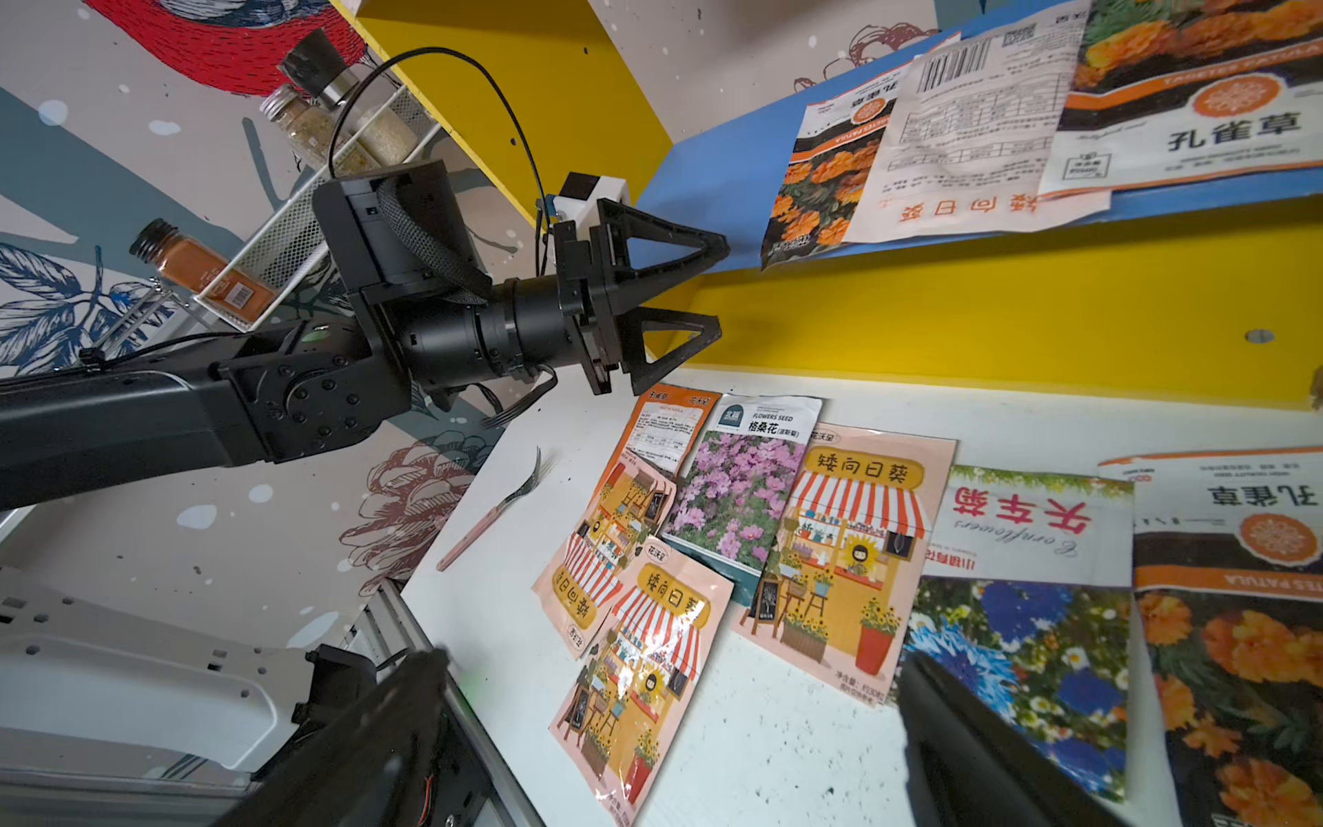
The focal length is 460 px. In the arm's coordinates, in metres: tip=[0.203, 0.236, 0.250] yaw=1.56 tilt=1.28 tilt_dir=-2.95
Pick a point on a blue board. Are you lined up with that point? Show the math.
Blue board: at (714, 187)
Spot straight below the gripper: (916, 799)
Gap right in the image ≈ -0.006 m
Gap up in the image ≈ 0.401 m
Image right, in the arm's axes = (cos(yaw), sin(yaw)) = (cos(1.56), sin(1.56)) = (0.011, 1.000)
Image up, in the arm's axes = (-sin(yaw), cos(yaw)) = (-1.000, 0.011)
Move = gap right * image right + gap up * image up = -0.006 * (0.011, 1.000) + 0.401 * (-1.000, 0.011) = (-0.401, -0.002) m
Target = tip + move = (0.203, 0.236) + (-0.401, -0.002) = (-0.198, 0.234) m
Length of the move = sqrt((-0.401)^2 + (-0.002)^2) = 0.401 m
Lined up (within 0.02 m)? 0.401 >= 0.02, so no
